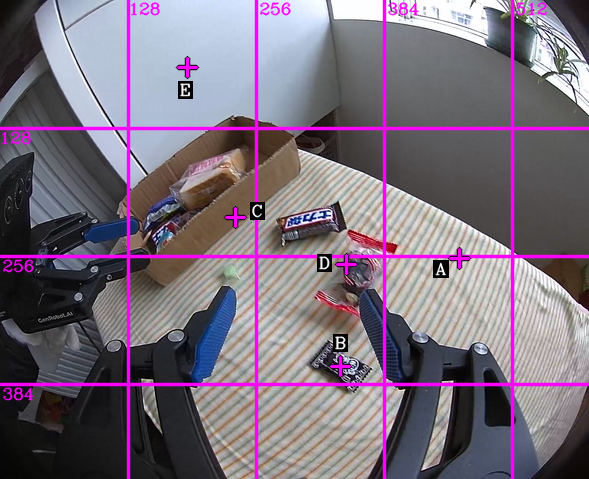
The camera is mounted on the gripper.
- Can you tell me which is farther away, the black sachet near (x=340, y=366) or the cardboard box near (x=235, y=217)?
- the cardboard box
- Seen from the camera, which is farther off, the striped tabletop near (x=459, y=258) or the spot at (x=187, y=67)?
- the spot at (x=187, y=67)
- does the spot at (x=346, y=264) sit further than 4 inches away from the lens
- yes
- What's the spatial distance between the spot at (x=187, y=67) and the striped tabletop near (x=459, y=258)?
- 19.7 inches
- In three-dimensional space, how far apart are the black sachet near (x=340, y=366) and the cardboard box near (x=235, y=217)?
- 8.2 inches
